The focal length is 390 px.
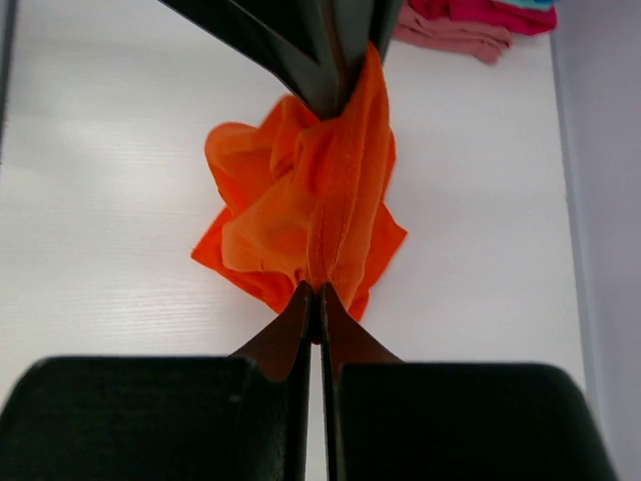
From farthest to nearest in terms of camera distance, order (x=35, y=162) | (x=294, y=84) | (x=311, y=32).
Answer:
(x=35, y=162) > (x=294, y=84) > (x=311, y=32)

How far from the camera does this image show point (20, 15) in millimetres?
422

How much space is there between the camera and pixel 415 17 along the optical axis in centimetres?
49.6

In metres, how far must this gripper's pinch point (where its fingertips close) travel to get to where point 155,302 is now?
0.32

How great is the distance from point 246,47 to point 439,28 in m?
0.50

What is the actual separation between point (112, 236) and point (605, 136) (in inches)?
24.53

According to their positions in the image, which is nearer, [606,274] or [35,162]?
[35,162]

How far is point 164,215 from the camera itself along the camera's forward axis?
0.43 meters

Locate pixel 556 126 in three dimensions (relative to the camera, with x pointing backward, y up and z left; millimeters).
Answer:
(-563, 164, -339)

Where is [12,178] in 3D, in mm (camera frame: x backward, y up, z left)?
(-399, 63, 318)

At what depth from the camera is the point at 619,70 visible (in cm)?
50.0

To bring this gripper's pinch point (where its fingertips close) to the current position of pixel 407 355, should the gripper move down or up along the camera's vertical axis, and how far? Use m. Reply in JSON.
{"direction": "down", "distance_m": 0.118}

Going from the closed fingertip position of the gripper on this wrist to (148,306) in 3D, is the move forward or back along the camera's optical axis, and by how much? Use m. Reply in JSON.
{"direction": "forward", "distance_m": 0.261}

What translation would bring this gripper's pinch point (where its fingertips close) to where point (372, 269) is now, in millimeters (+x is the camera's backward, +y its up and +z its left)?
(-311, -16, -61)

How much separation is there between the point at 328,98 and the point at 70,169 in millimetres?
407

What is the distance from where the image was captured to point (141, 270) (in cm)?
41.3

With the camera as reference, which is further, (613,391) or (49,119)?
(613,391)

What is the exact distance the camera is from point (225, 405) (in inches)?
1.22

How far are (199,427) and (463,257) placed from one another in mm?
505

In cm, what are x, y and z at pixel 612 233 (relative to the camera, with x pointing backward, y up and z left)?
(-50.6, 0.8, -37.9)

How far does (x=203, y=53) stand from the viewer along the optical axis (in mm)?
461

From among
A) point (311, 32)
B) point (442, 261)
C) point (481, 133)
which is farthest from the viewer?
point (481, 133)

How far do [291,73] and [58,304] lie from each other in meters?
0.40

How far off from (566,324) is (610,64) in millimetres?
348

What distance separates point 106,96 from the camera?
430mm

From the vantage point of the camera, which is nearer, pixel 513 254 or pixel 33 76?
pixel 33 76

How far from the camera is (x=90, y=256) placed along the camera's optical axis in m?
0.41
